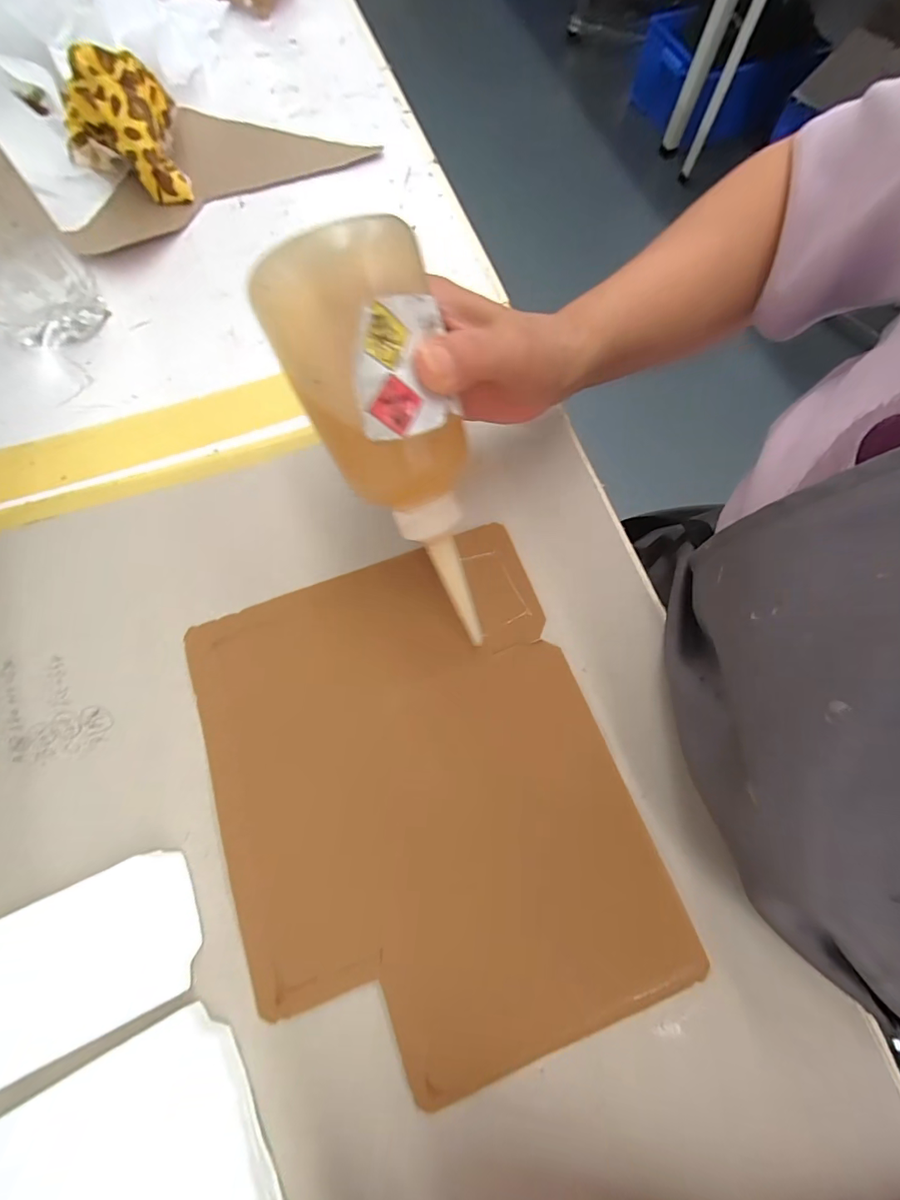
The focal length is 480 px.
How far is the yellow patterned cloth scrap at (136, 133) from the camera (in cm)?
35.2
